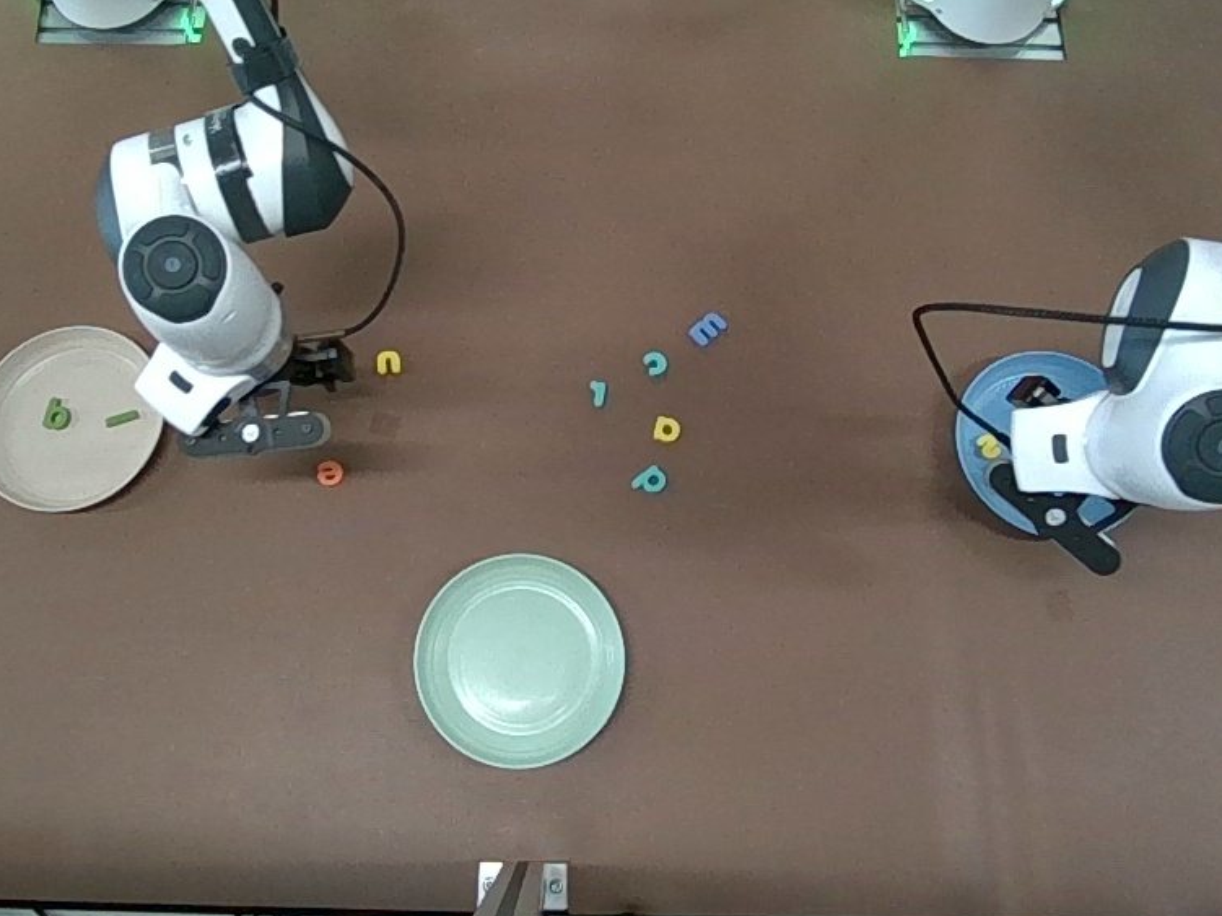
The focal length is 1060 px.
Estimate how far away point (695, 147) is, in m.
1.22
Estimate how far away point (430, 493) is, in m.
1.08
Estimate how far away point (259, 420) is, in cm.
87.4
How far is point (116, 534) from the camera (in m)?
1.07
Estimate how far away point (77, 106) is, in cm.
123.5
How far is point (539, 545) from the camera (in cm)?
106.7
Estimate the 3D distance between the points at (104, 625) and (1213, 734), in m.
1.07
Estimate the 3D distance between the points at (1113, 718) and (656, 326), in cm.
58.5
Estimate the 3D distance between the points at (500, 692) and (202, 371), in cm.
42.4
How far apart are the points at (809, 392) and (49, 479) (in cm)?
79.2
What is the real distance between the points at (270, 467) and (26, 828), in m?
0.40
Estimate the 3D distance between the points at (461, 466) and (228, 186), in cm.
43.3
